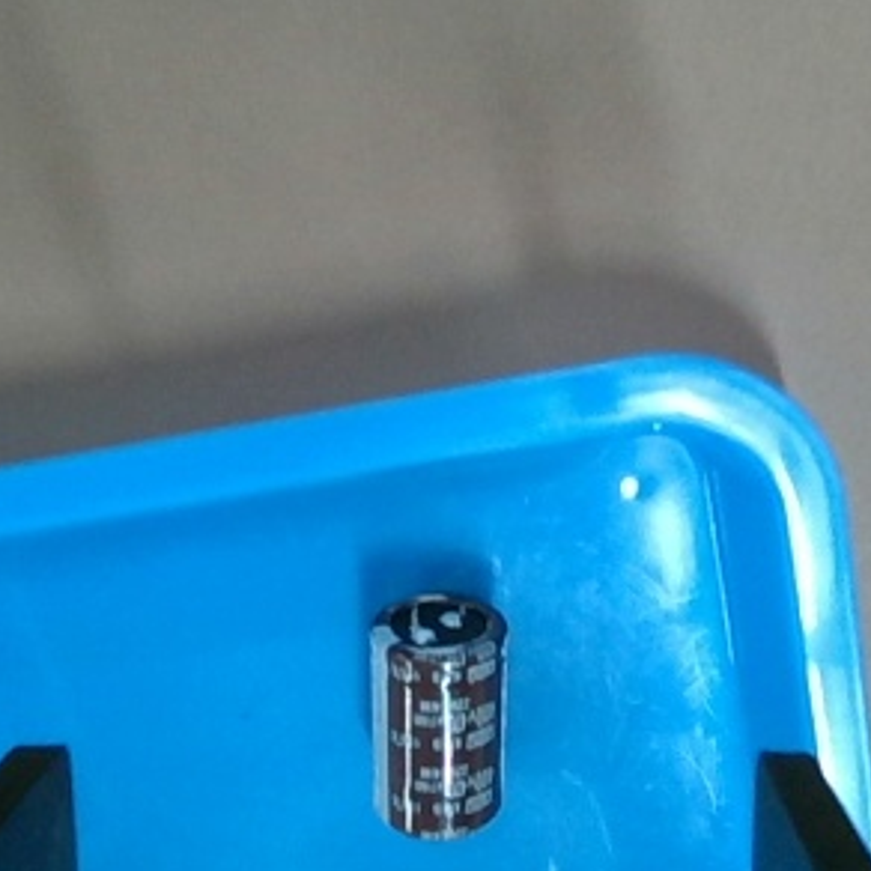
> the depth at the capacitor at pixel column 442, row 711, in millimetres? No need to be exact. Don't use digits.
Two hundred forty-seven millimetres
> how big is the capacitor at pixel column 442, row 711 lengthwise
I need it in millimetres. No need to be exact. Don't use digits.
Fifty-four millimetres
> How wide should I open the fingers to get around the capacitor at pixel column 442, row 711, in millimetres? No need to be exact. Don't use digits.
Twenty-eight millimetres
